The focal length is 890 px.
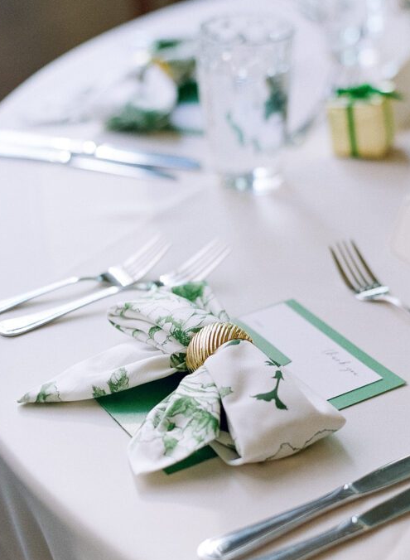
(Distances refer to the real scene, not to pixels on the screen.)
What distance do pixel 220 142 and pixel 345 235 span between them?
0.71 ft

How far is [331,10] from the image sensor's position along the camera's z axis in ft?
4.84

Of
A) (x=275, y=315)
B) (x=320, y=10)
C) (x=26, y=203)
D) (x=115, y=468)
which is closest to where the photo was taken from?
(x=115, y=468)

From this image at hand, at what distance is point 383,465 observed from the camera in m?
0.65

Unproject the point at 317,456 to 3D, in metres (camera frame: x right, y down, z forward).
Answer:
(0.09, 0.13, 0.67)

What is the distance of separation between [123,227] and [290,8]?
85cm

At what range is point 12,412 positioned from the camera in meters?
0.74

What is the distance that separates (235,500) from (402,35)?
1.18 meters

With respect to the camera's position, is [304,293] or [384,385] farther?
[304,293]

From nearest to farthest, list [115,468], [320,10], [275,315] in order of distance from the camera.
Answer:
[115,468]
[275,315]
[320,10]

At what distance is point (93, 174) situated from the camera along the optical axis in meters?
1.19

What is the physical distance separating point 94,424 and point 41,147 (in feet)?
2.10

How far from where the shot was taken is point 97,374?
0.74 metres

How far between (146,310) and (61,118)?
65 centimetres

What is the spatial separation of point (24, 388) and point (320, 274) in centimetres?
34

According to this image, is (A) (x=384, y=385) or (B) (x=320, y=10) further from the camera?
(B) (x=320, y=10)

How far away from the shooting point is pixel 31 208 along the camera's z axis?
1.11 metres

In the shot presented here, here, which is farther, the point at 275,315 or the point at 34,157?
the point at 34,157

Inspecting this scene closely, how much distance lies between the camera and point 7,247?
102cm

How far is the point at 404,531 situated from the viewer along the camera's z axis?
605 mm

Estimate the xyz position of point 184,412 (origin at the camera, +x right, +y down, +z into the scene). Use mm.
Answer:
(-16, 101, 675)

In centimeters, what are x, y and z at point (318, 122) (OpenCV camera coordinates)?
(17, -23, 131)

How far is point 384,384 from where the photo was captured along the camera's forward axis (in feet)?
2.47
